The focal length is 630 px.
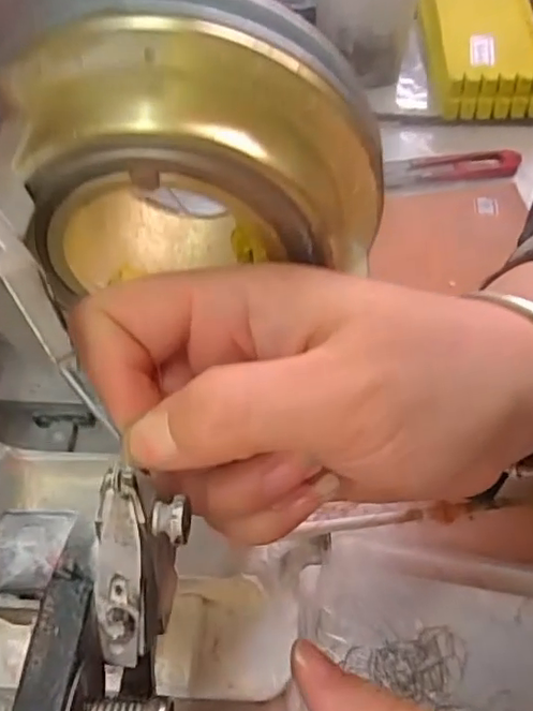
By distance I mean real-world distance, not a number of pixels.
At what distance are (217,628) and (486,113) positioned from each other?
36.6 centimetres

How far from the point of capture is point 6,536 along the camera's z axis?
0.163 metres

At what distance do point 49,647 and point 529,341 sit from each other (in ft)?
0.455

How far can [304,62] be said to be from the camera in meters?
0.150

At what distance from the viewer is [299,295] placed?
159mm

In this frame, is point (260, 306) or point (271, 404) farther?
point (260, 306)

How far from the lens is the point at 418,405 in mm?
143

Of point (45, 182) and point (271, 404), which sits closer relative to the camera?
point (271, 404)

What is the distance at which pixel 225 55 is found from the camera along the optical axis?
0.481 feet

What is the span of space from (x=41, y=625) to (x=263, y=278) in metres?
0.097

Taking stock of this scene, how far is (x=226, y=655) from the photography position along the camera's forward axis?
24.2 cm

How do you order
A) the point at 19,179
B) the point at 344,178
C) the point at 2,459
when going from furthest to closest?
the point at 2,459, the point at 344,178, the point at 19,179

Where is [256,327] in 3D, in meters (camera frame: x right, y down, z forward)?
(-0.002, -0.008, 0.159)

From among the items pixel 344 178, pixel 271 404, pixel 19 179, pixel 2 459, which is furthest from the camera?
pixel 2 459

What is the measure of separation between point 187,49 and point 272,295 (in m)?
0.061

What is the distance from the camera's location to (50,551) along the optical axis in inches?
6.31

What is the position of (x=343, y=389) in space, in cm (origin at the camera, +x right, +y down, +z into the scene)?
(1.7, 0.7, 13.9)

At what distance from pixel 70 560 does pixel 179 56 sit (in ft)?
0.403

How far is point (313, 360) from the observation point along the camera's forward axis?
0.142 meters

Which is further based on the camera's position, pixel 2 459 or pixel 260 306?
pixel 2 459

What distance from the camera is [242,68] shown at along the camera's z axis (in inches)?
5.86

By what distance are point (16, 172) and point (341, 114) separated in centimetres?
8.3

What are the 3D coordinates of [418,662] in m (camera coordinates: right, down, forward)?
(0.061, 0.122, 0.254)
